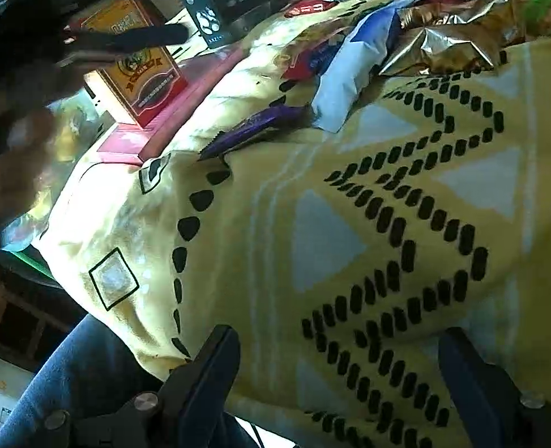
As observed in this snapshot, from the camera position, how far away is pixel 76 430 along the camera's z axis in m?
0.063

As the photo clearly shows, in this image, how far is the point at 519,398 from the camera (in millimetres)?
57

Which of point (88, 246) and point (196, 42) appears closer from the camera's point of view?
point (88, 246)

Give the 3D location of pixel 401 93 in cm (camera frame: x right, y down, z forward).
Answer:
(6.2, -6.8, 16.1)

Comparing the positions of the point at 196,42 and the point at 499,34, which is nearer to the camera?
the point at 499,34

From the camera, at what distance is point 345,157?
0.154 metres

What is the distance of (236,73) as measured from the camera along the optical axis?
33.2 centimetres

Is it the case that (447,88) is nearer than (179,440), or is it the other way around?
(179,440)

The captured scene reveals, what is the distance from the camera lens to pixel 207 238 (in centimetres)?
17.9

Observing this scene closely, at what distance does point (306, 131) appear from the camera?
7.63 inches

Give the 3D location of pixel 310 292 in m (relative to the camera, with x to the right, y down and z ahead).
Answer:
(0.013, 0.026, 0.129)

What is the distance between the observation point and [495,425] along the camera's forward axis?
53mm

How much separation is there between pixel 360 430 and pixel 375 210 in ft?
0.266

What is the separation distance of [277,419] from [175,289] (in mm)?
95

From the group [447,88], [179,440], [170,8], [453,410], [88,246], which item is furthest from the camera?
[170,8]

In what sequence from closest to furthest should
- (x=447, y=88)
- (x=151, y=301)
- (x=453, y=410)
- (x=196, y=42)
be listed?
(x=453, y=410), (x=447, y=88), (x=151, y=301), (x=196, y=42)

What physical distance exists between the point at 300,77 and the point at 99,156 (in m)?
0.270

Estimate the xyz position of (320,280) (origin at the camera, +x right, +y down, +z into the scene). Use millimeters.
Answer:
(16, 21, 127)

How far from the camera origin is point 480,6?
0.149 meters

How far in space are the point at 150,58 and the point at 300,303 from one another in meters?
0.310

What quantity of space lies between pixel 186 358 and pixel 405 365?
0.142m

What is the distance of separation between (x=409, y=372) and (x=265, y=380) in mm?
62

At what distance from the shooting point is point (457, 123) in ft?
0.433
